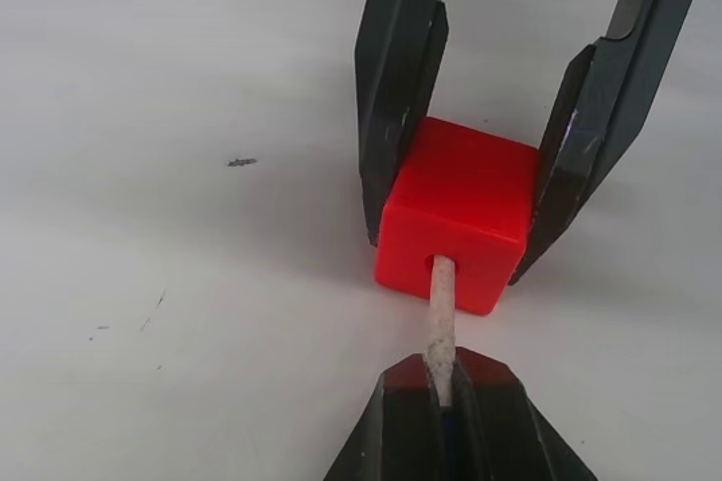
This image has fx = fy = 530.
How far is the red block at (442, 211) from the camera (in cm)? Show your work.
True size ≈ 2.8 cm
Edge pixels: (388, 195), (527, 238)
Size in pixels = sqrt((527 - 388)^2 + (238 - 195)^2) = 145 px
Depth = focal length * true size / size in pixels = 530 * 2.8 / 145 = 10.2 cm
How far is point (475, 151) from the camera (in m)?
0.112
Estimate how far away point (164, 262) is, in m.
0.121
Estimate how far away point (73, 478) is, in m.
0.094
